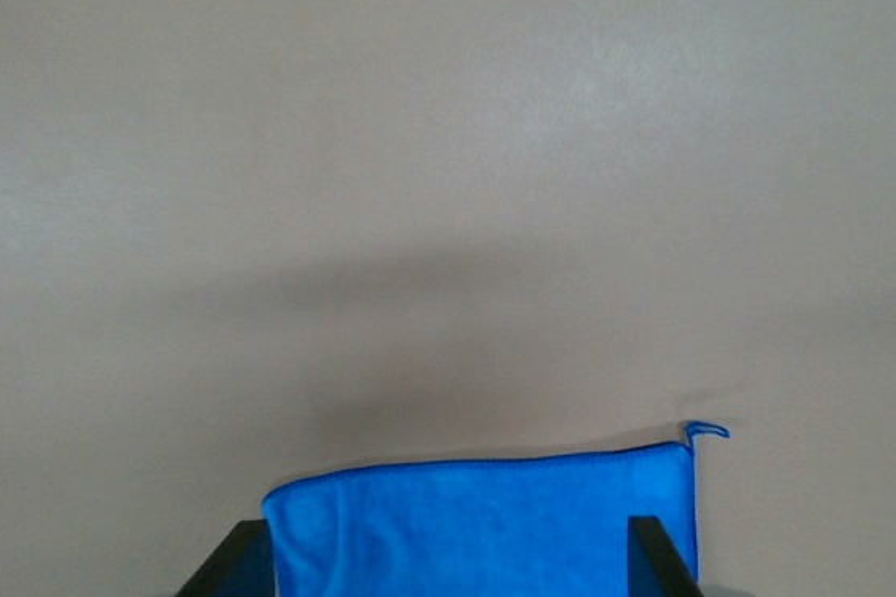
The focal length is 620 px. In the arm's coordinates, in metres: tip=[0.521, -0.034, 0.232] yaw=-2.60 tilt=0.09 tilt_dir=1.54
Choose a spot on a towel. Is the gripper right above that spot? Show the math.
Towel: pixel (487, 567)
Spot straight below the gripper: (488, 330)
Offset right in the picture ~ -0.002 m
Offset up in the picture ~ -0.169 m
Picture right, in the arm's axes = (cos(yaw), sin(yaw)) = (cos(-2.60), sin(-2.60)) = (-0.857, -0.516)
Picture up, in the arm's axes = (-sin(yaw), cos(yaw)) = (0.516, -0.857)
Move = offset right * picture right + offset up * picture up = -0.002 * (-0.857, -0.516) + (-0.169) * (0.516, -0.857) = (-0.085, 0.146) m
Target = tip + move = (0.521, -0.034) + (-0.085, 0.146) = (0.436, 0.112) m
Length of the move = sqrt((-0.085)**2 + 0.146**2) = 0.169 m
Lined up (within 0.02 m)? 0.169 >= 0.02, so no
